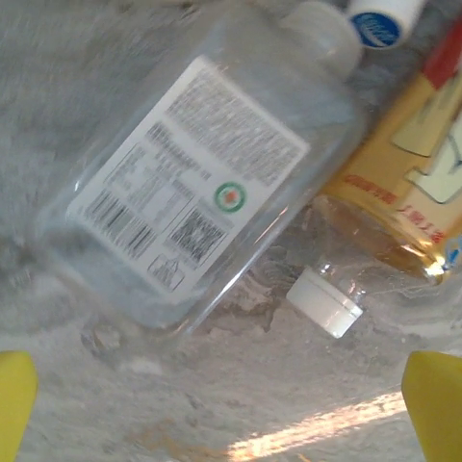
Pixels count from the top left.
(1) If this photo were rotated a quarter turn clockwise, which part would the white cap located at [325, 300] end up in, bottom or top? Format: JSON
Solution: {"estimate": "bottom"}
(2) Scanning this photo from bottom to top, which of the gold-labelled bottle located at [439, 182] or the white cap located at [325, 300] do you reach last? Format: JSON
Solution: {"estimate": "the gold-labelled bottle"}
(3) If a horizontal line sweeps up the photo from its bottom edge, which would it touch first, the gold-labelled bottle located at [439, 182] or the white cap located at [325, 300]? Format: JSON
Solution: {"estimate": "the white cap"}
(4) To move the view from the white cap located at [325, 300] over to the gold-labelled bottle located at [439, 182], should the camera pan right or left? Format: JSON
Solution: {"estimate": "right"}
